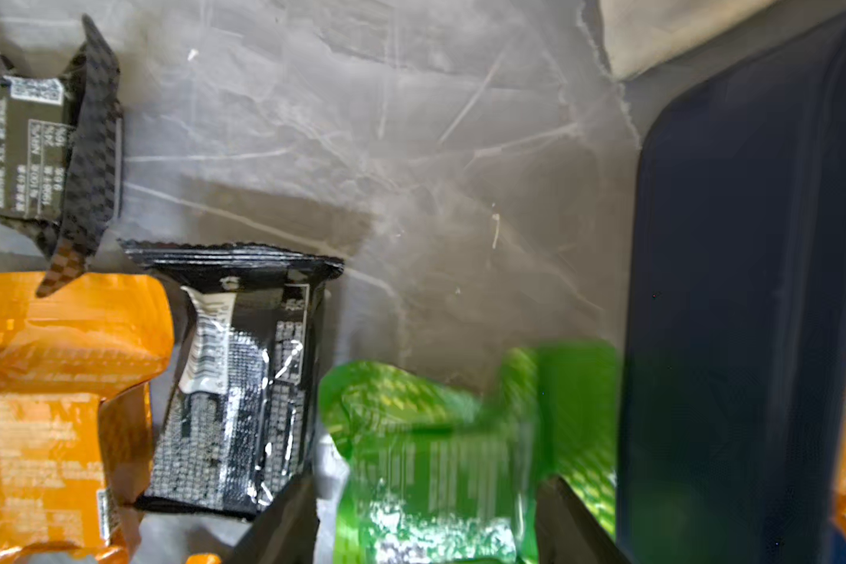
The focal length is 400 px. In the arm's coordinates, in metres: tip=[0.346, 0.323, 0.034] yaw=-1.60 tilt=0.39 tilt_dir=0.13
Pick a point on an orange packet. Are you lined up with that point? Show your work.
Orange packet: pixel (59, 359)
Spot straight below the gripper: (418, 476)
Offset right in the image ≈ -0.104 m
Offset up in the image ≈ 0.024 m
Image right, in the arm's axes = (cos(yaw), sin(yaw)) = (cos(-1.60), sin(-1.60)) = (-0.029, -1.000)
Image up, in the arm's axes = (-sin(yaw), cos(yaw)) = (1.000, -0.029)
Move = offset right × image right + offset up × image up = -0.104 × (-0.029, -1.000) + 0.024 × (1.000, -0.029) = (0.027, 0.103) m
Goal = tip + move = (0.346, 0.323) + (0.027, 0.103) = (0.373, 0.426) m
Length of the move = √(0.027² + 0.103²) = 0.106 m
Lined up (within 0.02 m)? 0.106 ≥ 0.02, so no
